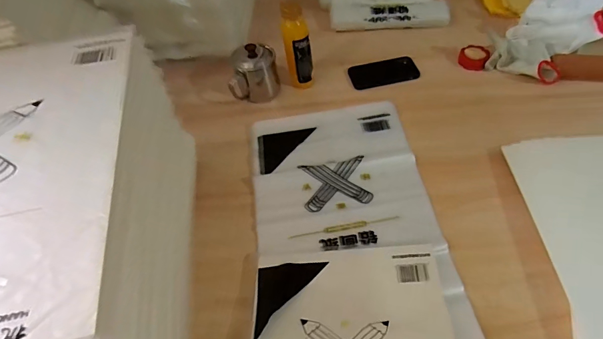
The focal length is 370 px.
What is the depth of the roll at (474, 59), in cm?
83.6
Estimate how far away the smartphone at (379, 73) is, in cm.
82.7
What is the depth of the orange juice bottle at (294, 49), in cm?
75.1
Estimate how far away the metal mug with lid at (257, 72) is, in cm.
78.2
